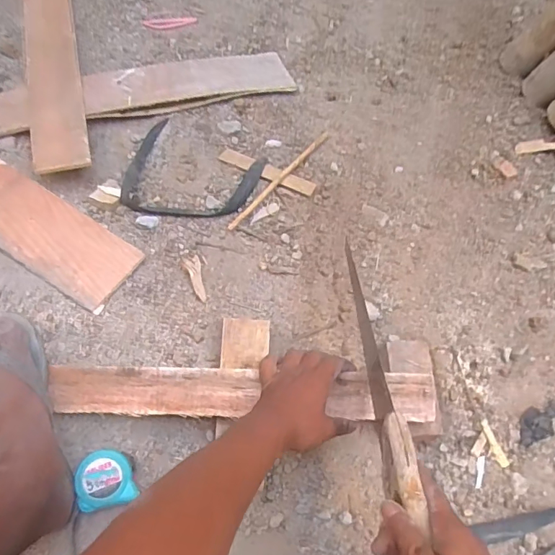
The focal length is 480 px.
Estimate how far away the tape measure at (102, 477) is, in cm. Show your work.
Edge pixels: (74, 490), (139, 490)
Real size ≈ 7.6 cm
Size in the image = 139 - 74 = 65 px
Depth = focal length · real size / size in the image = 480 · 7.6 / 65 = 56.1 cm
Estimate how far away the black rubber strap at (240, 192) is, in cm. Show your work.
Edge pixels: (132, 158), (245, 204)
Real size ≈ 18.7 cm
Size in the image = √((245 - 132)² + (204 - 158)²) = 122 px
Depth = focal length · real size / size in the image = 480 · 18.7 / 122 = 73.6 cm
